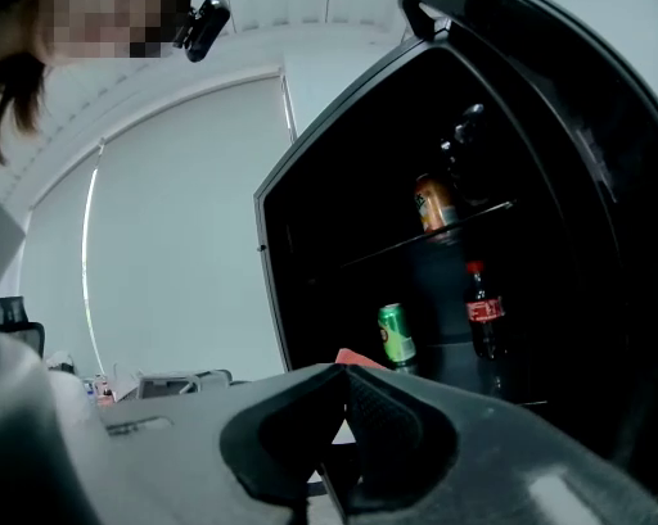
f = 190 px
From the look of it, the point at (190, 215) is 925 millimetres from the camera.
In camera coordinates, the point at (397, 315) has a depth of 359 millimetres.
Measured from the camera, the closer of the point at (194, 131) and the point at (253, 317) is the point at (253, 317).
The point at (243, 164) sits 996 millimetres from the camera.
